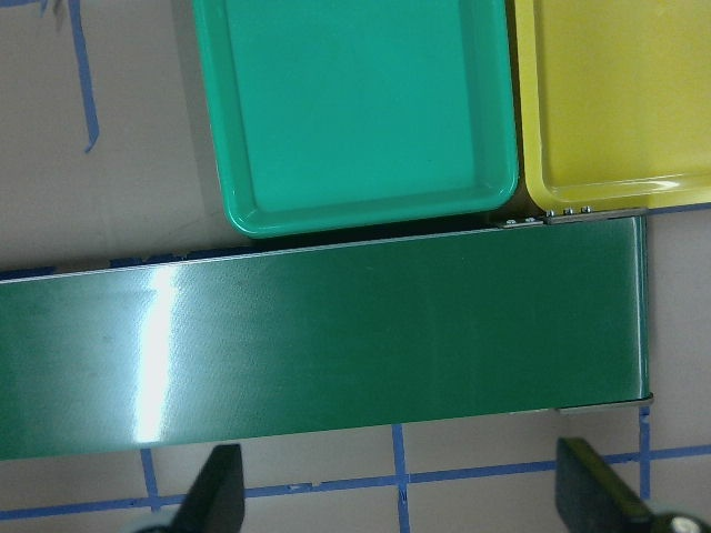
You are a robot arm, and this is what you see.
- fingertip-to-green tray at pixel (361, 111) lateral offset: Left by 0.4 inches.
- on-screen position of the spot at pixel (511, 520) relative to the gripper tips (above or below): Below.
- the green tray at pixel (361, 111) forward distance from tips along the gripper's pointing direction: 12.3 inches.
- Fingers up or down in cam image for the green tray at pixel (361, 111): Up.
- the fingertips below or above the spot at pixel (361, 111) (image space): Below.
